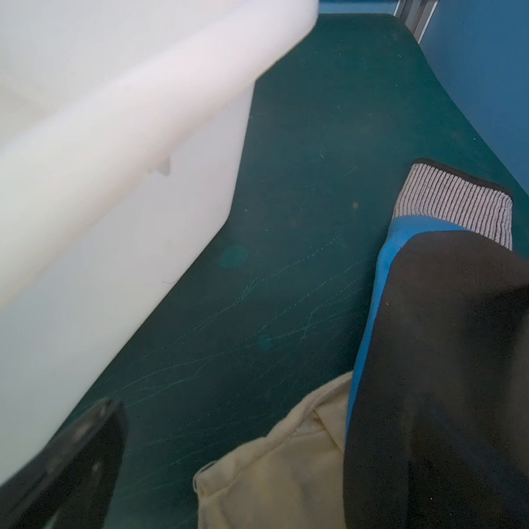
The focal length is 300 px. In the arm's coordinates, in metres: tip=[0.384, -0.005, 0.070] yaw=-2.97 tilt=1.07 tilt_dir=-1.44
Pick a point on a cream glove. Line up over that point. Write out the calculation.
Cream glove: pixel (271, 471)
Spot straight below the gripper: (253, 435)
Offset right in the picture ≈ 0.008 m
Offset up in the picture ≈ -0.013 m
Picture right, in the arm's axes = (cos(yaw), sin(yaw)) = (cos(-2.97), sin(-2.97)) = (-0.985, -0.171)
Picture up, in the arm's axes = (-sin(yaw), cos(yaw)) = (0.171, -0.985)
Move = offset right · picture right + offset up · picture up = 0.008 · (-0.985, -0.171) + (-0.013) · (0.171, -0.985) = (-0.010, 0.011) m
Target = tip + move = (0.384, -0.005) + (-0.010, 0.011) = (0.374, 0.006) m
Length of the move = √((-0.010)² + 0.011²) = 0.015 m
Lined up already (within 0.02 m)? 0.015 < 0.02, so yes
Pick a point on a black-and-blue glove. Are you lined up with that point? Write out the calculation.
Black-and-blue glove: pixel (478, 320)
Spot straight below the gripper: (253, 435)
Offset right in the picture ≈ 0.115 m
Offset up in the picture ≈ 0.049 m
Picture right, in the arm's axes = (cos(yaw), sin(yaw)) = (cos(-2.97), sin(-2.97)) = (-0.985, -0.171)
Picture up, in the arm's axes = (-sin(yaw), cos(yaw)) = (0.171, -0.985)
Move = offset right · picture right + offset up · picture up = 0.115 · (-0.985, -0.171) + 0.049 · (0.171, -0.985) = (-0.105, -0.068) m
Target = tip + move = (0.384, -0.005) + (-0.105, -0.068) = (0.279, -0.073) m
Length of the move = √((-0.105)² + (-0.068)²) = 0.125 m
Lined up (within 0.02 m)? 0.125 ≥ 0.02, so no
